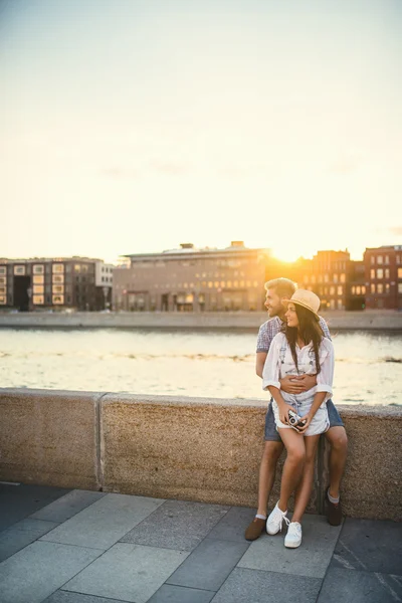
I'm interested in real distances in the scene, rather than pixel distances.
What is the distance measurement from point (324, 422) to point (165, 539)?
51.6 inches

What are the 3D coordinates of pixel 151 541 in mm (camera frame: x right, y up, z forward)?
(-321, -1546, 4031)

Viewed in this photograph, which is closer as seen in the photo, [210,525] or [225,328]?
[210,525]

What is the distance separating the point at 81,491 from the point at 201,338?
49.2 metres

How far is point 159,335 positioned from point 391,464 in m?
56.1

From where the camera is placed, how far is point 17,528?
4234 millimetres

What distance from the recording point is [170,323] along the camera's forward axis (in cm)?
7319

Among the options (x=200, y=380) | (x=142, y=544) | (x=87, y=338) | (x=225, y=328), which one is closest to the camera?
(x=142, y=544)

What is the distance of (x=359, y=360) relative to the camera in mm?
33500

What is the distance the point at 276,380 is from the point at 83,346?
43286 millimetres

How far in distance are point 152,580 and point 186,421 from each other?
1.57 m

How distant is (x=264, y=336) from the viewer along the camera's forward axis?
4.57 meters

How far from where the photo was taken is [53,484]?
17.3ft

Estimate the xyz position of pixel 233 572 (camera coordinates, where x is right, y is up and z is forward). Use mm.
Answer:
(186, -1545, 3566)

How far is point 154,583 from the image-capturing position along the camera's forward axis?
11.3 ft

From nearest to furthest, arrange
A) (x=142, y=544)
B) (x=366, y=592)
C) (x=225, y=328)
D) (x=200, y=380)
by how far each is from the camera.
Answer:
(x=366, y=592), (x=142, y=544), (x=200, y=380), (x=225, y=328)

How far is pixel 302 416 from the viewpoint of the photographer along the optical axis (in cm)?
429

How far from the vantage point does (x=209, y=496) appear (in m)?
4.85

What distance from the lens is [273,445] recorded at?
4.38 metres

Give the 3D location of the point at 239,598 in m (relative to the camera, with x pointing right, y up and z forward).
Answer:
(0.20, -1.55, 3.26)

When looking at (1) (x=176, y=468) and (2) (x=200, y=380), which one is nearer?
(1) (x=176, y=468)

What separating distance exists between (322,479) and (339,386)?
19.9 m

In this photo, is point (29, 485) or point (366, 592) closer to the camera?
point (366, 592)
